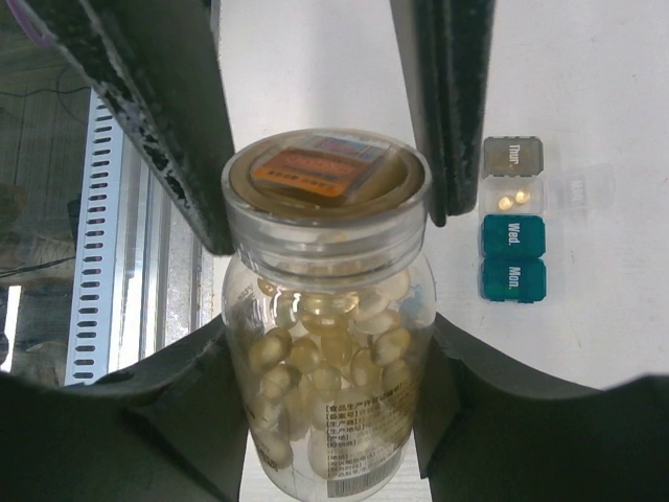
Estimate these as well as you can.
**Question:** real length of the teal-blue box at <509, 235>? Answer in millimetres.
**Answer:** 41

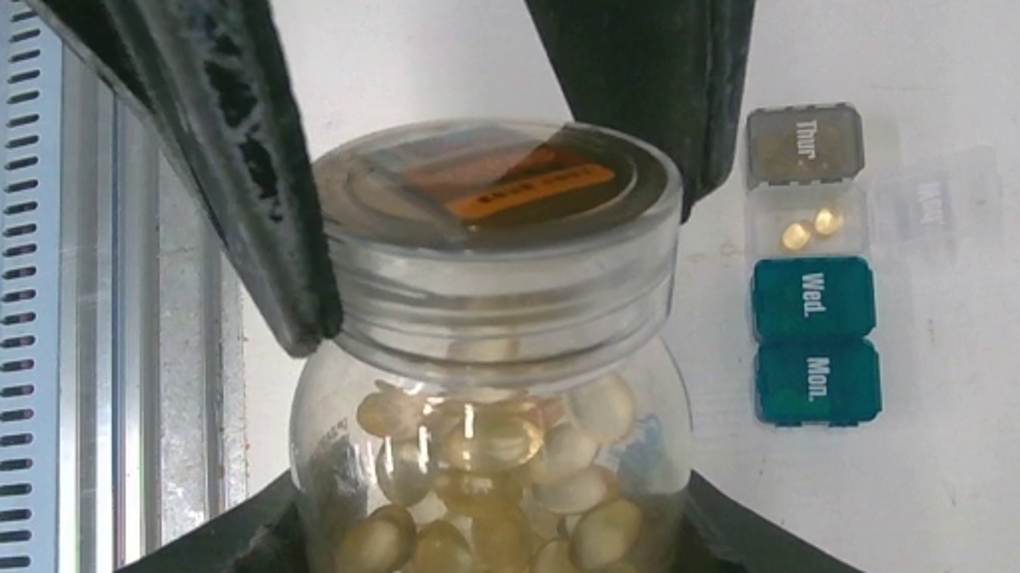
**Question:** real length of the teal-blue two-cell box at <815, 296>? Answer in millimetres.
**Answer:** 40

